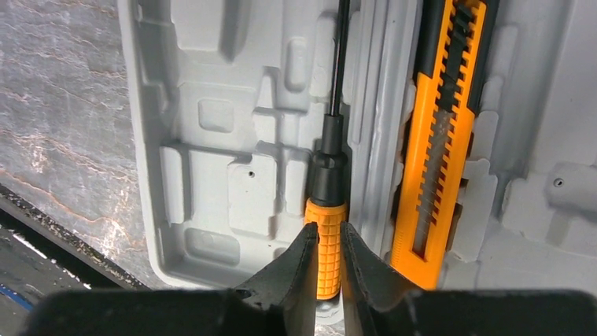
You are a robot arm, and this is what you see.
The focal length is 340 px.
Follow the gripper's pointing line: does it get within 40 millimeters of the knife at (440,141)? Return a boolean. false
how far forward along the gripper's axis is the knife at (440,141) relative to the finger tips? 25 millimeters
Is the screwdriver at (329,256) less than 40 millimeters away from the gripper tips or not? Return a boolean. true
